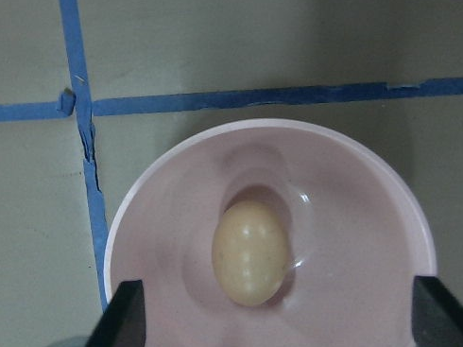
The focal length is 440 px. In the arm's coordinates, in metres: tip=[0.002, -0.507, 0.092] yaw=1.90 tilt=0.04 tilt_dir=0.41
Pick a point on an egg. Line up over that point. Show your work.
Egg: pixel (249, 250)
Spot straight below the gripper: (264, 220)
Gap right in the image: about -0.008 m
Gap up in the image: about -0.014 m
Image right, in the arm's axes = (cos(yaw), sin(yaw)) = (cos(1.90), sin(1.90)) = (-0.323, 0.946)
Image up, in the arm's axes = (-sin(yaw), cos(yaw)) = (-0.946, -0.323)
Move = gap right * image right + gap up * image up = -0.008 * (-0.323, 0.946) + (-0.014) * (-0.946, -0.323) = (0.016, -0.003) m
New position = tip + move = (0.002, -0.507) + (0.016, -0.003) = (0.018, -0.510) m
Length of the move = sqrt(0.016^2 + (-0.003)^2) = 0.016 m
Lined up before the move (within 0.02 m)? 0.016 < 0.02, so yes
